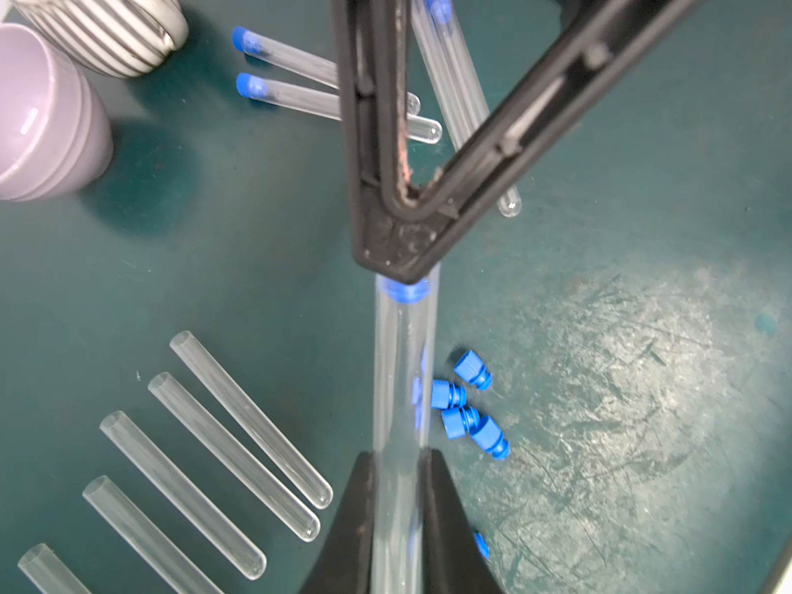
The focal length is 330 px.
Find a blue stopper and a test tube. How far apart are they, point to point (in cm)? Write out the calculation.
Blue stopper: at (470, 368), depth: about 19.3 cm
Test tube: at (120, 429), depth: about 24.0 cm
Offset in the image plane: about 24.8 cm
Depth offset = 24.0 - 19.3 = 4.7 cm
Straight-line distance = sqrt(offset in the image plane^2 + depth offset^2) = sqrt(24.8^2 + 4.7^2) = 25.2 cm
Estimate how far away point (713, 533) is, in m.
0.17
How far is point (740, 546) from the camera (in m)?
0.17
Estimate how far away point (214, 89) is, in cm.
25.7
